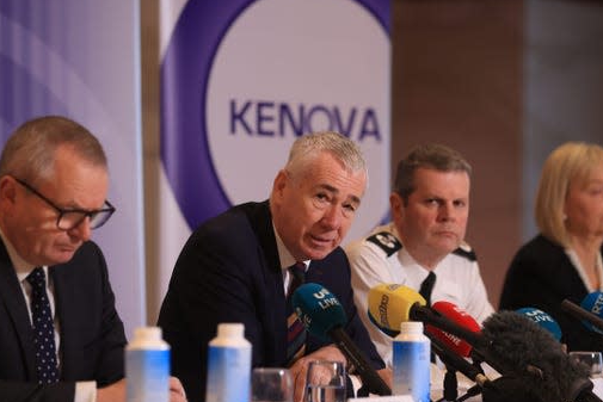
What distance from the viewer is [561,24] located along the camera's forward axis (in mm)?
16398

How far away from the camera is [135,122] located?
9585 millimetres

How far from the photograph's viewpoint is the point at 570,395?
17.5 feet

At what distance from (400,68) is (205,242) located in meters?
10.3

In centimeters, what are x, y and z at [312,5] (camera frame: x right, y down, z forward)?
(5, -85, 1059)

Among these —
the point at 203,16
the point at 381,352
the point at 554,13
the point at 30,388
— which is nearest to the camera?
the point at 30,388

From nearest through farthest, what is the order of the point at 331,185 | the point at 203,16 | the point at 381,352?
the point at 331,185 → the point at 381,352 → the point at 203,16

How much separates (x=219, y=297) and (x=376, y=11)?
4.82 metres

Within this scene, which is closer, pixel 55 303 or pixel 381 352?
pixel 55 303

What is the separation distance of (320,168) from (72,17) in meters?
3.05

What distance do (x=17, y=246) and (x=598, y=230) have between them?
4.96m

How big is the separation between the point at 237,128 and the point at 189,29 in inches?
18.4

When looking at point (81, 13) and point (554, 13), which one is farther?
point (554, 13)

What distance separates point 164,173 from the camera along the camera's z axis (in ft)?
32.2

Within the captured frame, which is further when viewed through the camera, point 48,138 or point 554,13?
point 554,13

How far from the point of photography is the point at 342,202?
21.4ft

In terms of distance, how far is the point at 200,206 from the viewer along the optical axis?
996cm

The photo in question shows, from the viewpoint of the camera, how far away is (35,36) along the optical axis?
917 cm

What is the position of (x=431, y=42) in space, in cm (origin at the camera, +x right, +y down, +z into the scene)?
(88, -107, 1653)

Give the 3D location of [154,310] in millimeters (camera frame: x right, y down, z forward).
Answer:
(-598, 447, 9975)

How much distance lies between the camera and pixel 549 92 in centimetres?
1632

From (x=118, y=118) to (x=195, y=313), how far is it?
314 cm

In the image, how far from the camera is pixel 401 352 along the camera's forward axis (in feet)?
17.8
